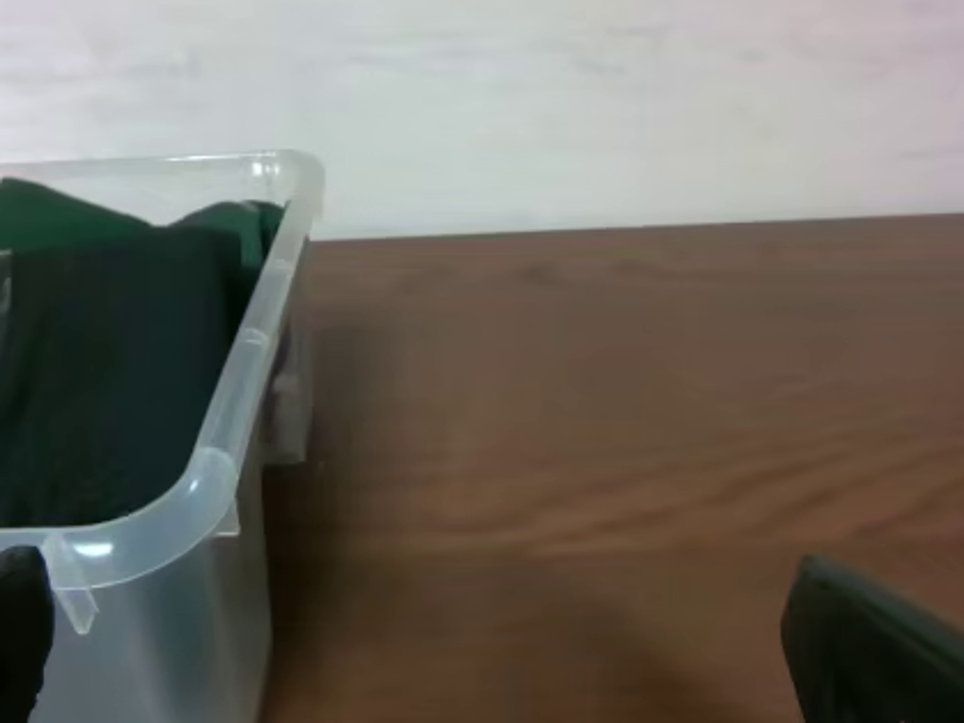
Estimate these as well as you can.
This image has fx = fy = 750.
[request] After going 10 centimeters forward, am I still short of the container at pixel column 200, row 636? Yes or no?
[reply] no
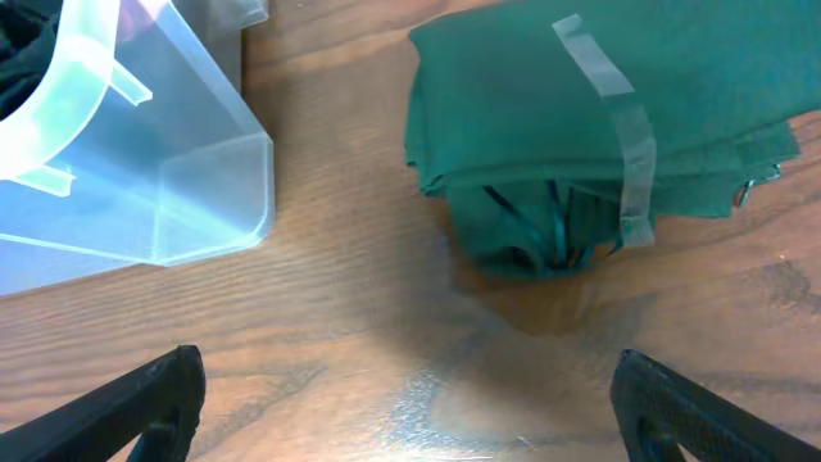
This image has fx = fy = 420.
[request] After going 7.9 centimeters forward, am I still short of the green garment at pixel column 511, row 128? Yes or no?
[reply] yes
